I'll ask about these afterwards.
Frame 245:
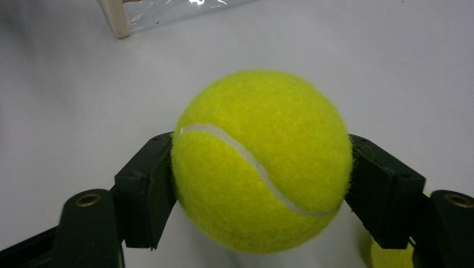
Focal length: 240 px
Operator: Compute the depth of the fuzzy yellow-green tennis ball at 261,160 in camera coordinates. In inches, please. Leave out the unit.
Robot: 2.6
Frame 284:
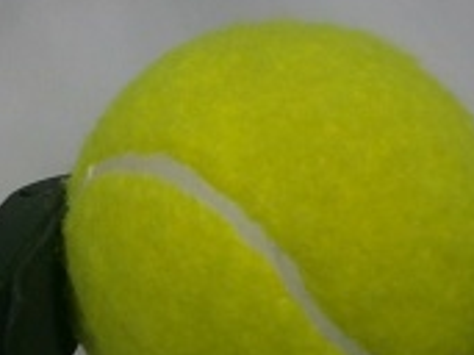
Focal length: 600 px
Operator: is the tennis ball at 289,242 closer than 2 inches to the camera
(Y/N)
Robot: N
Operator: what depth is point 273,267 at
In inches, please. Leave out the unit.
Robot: 2.6
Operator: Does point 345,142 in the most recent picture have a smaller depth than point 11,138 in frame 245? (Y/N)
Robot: Y
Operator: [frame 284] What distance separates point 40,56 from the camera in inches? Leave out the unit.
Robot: 7.7
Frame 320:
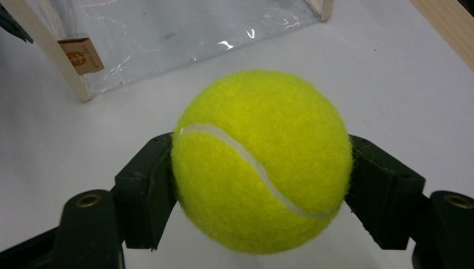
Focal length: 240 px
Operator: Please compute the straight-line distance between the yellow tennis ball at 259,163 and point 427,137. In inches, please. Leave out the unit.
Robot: 8.9
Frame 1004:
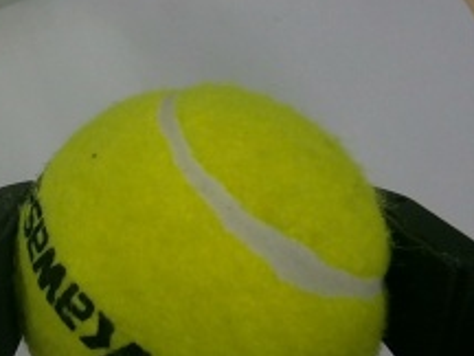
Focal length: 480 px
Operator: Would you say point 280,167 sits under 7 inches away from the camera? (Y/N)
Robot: Y
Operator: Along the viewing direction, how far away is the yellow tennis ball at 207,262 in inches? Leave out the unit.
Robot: 2.5
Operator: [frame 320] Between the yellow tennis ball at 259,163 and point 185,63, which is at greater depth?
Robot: point 185,63
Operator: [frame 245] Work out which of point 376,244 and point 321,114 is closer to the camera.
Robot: point 321,114
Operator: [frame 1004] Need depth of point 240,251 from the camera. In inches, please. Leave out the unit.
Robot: 2.5
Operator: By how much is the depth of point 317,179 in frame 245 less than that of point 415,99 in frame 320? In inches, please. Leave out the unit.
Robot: 6.5
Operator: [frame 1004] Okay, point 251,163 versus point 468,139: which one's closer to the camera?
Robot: point 251,163
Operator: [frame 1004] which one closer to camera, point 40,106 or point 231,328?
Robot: point 231,328
